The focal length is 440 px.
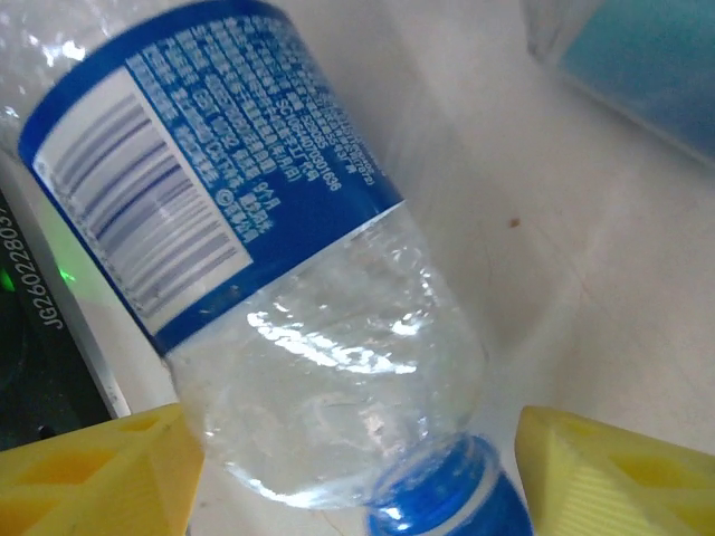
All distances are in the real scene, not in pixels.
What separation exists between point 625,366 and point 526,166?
0.052 metres

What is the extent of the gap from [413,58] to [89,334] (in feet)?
0.414

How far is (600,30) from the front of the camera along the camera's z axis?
94 mm

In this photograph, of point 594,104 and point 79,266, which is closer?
point 594,104

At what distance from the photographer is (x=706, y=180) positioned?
0.093m

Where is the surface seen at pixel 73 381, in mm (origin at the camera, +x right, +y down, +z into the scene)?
(-89, 36, 137)

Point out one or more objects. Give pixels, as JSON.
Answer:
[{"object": "blue cap", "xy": [447, 501]}]

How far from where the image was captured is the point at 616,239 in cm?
9.9

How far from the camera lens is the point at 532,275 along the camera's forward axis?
10.4 cm

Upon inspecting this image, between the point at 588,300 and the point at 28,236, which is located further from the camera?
the point at 28,236

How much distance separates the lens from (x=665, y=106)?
9.2cm

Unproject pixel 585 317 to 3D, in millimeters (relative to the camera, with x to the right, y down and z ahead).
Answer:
(54, 12, 102)

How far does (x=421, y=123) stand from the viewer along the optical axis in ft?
0.346

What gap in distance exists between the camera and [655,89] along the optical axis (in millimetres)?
92

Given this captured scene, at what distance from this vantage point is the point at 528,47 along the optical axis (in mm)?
98

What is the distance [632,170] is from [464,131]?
3.8cm

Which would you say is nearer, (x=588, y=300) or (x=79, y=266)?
(x=588, y=300)
